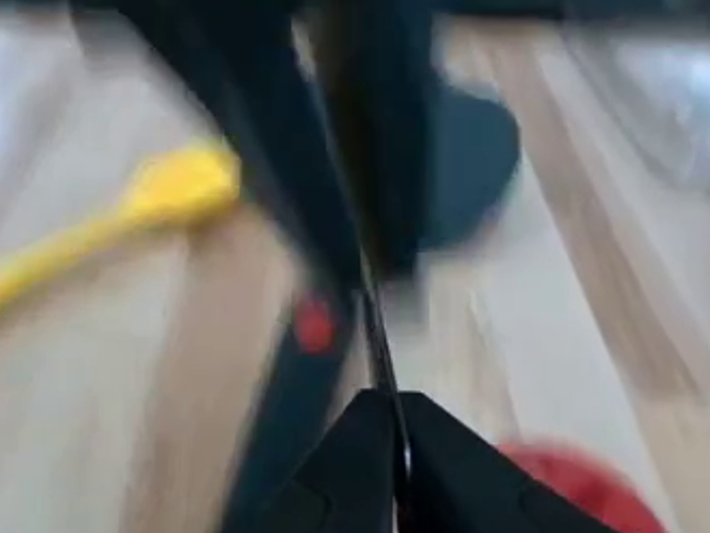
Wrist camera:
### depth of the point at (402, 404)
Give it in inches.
3.9 in.

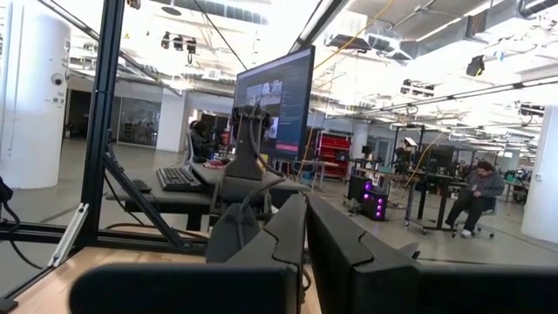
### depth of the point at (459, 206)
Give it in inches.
186.5 in.

